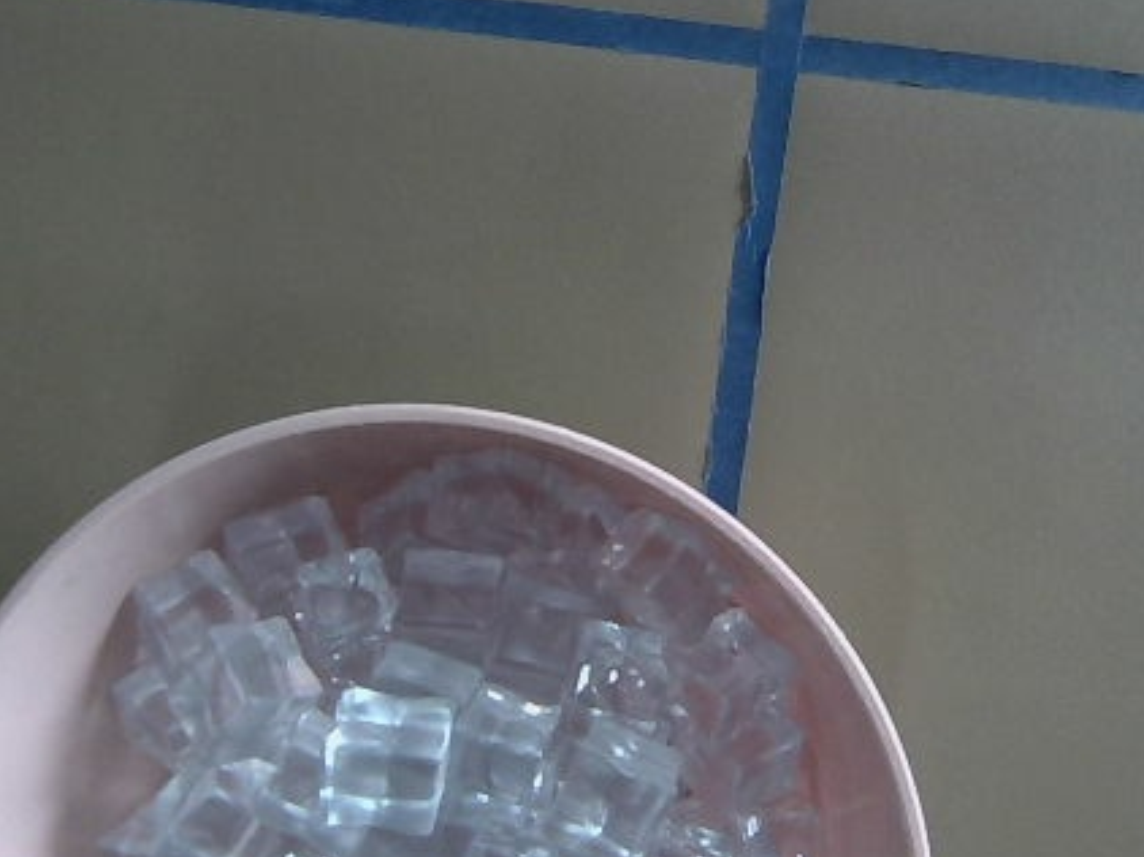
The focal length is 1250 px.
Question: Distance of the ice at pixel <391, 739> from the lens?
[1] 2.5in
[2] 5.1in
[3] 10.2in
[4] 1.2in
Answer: 3

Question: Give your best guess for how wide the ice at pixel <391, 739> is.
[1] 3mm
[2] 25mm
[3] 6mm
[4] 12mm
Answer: 2

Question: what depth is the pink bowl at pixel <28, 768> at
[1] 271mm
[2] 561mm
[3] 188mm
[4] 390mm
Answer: 1

